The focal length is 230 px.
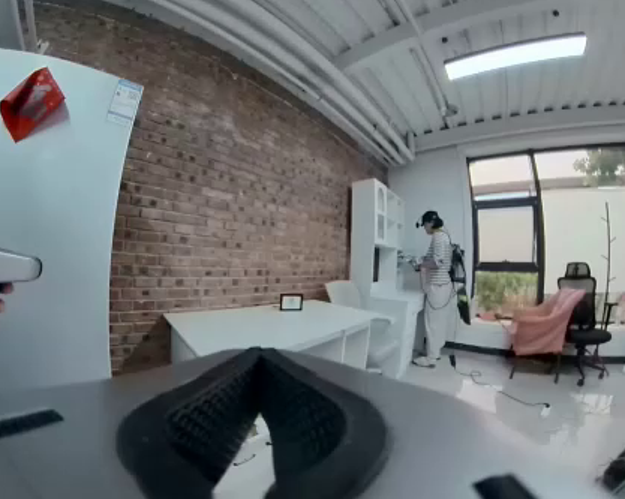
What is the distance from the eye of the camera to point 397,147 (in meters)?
2.99

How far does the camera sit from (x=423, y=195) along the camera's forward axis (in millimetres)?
3177

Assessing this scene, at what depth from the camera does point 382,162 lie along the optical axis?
3336 mm

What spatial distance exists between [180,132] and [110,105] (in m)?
0.79

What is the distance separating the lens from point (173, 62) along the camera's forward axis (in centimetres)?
92.7

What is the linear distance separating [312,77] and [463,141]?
239.6 centimetres

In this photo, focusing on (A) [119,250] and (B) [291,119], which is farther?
(B) [291,119]

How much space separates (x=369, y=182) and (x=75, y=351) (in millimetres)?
2427

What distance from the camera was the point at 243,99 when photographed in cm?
134.6

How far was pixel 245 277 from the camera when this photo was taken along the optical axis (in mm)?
1411

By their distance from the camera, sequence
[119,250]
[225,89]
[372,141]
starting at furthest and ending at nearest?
1. [372,141]
2. [225,89]
3. [119,250]

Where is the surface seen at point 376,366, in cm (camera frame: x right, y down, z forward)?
(63.6, 109.9, 205.2)

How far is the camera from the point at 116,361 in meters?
0.79

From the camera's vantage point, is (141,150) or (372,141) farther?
(372,141)

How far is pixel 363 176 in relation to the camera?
275.5 cm

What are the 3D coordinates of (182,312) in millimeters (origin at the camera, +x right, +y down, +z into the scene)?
(-695, 357, 1077)

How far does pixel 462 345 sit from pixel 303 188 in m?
2.87

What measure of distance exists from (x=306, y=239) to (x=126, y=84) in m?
1.62

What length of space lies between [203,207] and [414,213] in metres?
2.97

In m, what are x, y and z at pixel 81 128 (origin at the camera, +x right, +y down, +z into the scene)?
(-0.501, -0.273, 0.298)

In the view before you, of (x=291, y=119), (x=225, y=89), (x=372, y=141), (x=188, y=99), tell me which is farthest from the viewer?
(x=372, y=141)

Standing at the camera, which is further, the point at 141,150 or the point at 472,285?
the point at 472,285

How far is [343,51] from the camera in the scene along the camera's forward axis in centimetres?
167.4
